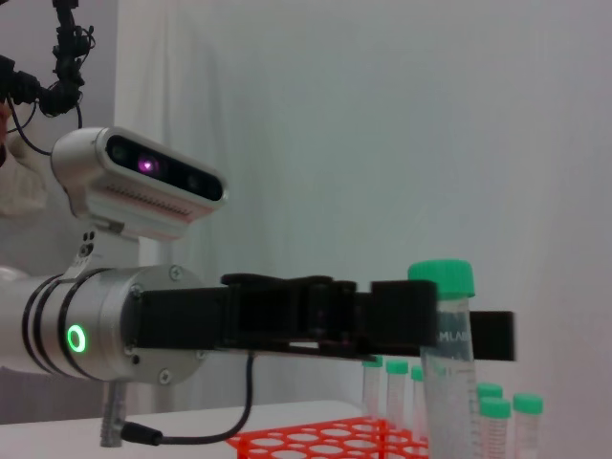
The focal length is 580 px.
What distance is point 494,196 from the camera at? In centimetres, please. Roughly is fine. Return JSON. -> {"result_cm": 59}
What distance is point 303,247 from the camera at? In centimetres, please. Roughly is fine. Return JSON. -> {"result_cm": 83}
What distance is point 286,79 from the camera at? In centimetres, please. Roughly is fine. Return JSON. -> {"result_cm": 88}
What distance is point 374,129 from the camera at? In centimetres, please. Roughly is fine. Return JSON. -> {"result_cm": 73}
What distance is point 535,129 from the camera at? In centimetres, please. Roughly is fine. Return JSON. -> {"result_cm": 56}
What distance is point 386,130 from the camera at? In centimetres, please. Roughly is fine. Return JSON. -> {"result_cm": 72}
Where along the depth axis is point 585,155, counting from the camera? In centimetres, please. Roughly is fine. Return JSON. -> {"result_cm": 52}
